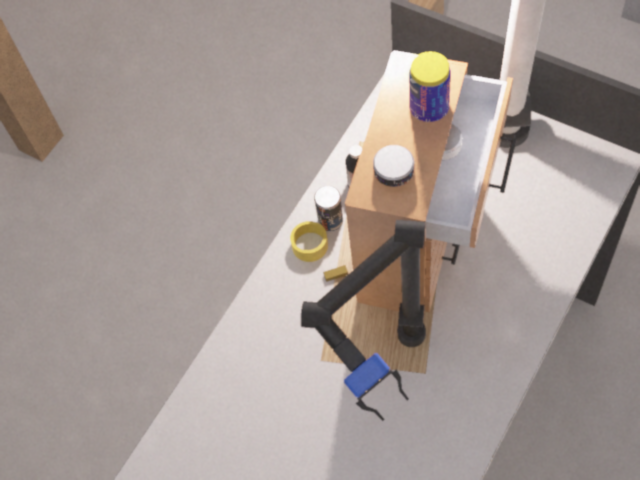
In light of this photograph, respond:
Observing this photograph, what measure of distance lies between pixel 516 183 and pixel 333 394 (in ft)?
2.41

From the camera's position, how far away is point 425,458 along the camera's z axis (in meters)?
2.27

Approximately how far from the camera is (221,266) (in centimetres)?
359.1

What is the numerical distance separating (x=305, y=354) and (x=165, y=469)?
1.383 feet

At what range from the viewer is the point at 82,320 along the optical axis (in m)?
3.53

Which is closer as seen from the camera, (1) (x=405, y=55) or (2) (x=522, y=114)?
(1) (x=405, y=55)

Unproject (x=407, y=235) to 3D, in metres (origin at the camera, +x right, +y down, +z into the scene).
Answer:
(0.167, -0.009, 1.924)

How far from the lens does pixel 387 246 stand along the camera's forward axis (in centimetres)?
193.7

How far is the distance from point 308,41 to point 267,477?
7.288 ft

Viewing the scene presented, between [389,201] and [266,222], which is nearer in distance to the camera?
[389,201]

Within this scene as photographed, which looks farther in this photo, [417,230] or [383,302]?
[383,302]

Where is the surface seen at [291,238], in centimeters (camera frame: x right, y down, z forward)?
(-7.1, -0.4, 252.0)

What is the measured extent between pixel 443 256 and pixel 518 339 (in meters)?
0.27

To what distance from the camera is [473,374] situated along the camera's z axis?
2359 mm

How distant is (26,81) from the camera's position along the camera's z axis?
358.2cm

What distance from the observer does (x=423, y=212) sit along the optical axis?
6.687ft

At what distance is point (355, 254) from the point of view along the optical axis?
2245 mm

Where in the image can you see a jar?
(429, 87)
